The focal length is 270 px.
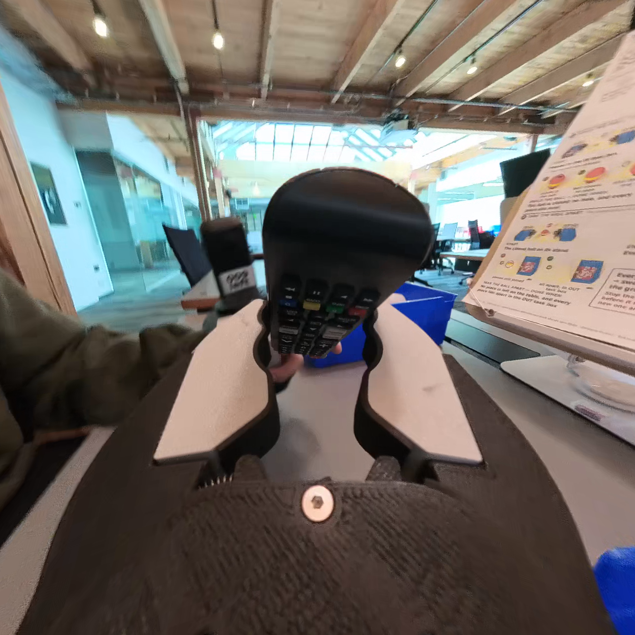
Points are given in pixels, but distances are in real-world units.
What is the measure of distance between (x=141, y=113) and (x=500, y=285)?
5.89 metres

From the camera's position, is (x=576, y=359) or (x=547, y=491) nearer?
(x=547, y=491)

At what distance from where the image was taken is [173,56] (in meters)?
3.41

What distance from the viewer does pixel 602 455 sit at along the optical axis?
26.5cm

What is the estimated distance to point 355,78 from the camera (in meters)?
4.50

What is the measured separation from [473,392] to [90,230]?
19.621 ft

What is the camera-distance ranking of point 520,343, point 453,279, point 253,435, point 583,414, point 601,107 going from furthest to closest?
point 453,279 > point 520,343 > point 601,107 > point 583,414 > point 253,435

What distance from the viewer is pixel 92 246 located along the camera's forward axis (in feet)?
14.54

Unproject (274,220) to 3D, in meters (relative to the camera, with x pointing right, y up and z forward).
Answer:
(-0.011, 0.024, 0.067)

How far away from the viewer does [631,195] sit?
292 millimetres

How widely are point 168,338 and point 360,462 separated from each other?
28.0cm

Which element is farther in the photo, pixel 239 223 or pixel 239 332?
pixel 239 223

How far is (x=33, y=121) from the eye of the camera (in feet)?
11.47

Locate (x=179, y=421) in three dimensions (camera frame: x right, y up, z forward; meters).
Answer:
(-0.036, -0.027, 0.069)

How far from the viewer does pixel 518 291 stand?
35.6 cm

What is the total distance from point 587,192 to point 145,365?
0.59 meters

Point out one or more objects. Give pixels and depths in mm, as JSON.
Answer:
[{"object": "stand", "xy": [567, 240], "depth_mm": 330}, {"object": "remote", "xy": [343, 240], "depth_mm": 69}]

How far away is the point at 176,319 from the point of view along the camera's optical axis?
3291mm
